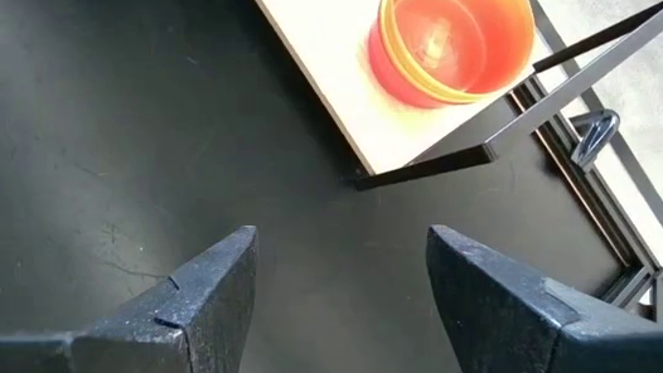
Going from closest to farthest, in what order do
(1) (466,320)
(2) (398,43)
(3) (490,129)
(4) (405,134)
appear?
(1) (466,320), (2) (398,43), (4) (405,134), (3) (490,129)

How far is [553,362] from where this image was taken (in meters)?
0.062

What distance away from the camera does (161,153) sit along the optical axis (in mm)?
333

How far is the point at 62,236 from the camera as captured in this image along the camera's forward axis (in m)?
0.304

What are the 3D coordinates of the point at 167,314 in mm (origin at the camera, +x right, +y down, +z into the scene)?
(-25, 19, 61)

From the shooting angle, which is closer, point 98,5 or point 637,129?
point 98,5

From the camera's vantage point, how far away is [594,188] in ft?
1.454

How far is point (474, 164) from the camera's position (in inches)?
8.67

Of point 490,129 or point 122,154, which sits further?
point 490,129

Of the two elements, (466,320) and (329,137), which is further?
(329,137)

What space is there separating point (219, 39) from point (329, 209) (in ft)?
0.599

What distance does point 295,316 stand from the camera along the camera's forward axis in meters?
0.354

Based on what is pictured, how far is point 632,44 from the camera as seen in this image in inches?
10.18

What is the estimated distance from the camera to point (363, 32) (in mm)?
360

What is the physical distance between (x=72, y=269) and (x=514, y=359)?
12.90 inches

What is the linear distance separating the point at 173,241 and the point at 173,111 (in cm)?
10.9

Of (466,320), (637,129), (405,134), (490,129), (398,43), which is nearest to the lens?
(466,320)

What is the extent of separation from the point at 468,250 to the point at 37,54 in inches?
14.47

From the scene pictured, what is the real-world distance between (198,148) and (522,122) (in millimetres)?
246

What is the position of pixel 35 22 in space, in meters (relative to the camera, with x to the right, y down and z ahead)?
(-0.240, -0.133, 0.318)

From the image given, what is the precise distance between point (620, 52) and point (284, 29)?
0.781 ft

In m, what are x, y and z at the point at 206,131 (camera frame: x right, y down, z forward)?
(-0.108, -0.047, 0.347)

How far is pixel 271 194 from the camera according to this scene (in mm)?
359
